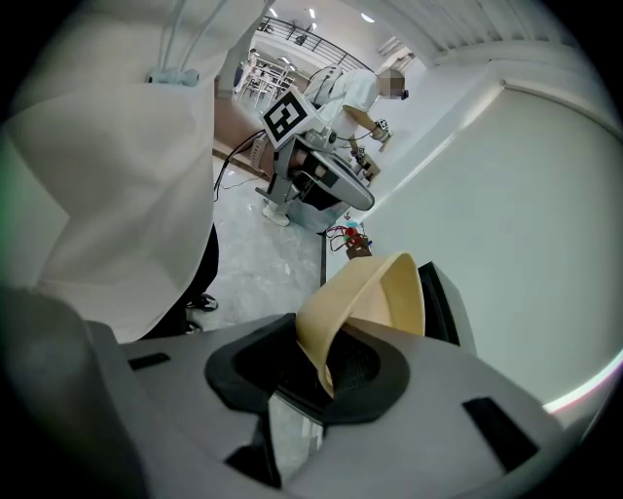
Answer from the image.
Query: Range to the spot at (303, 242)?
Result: About 1.6 m from the camera.
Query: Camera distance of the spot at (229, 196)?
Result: Depth: 1.4 m.
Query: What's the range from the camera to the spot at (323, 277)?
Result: Roughly 1.4 m from the viewpoint.
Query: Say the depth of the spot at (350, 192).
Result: Looks like 0.2 m.
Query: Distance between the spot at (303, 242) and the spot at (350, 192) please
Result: 1.4 m or so.
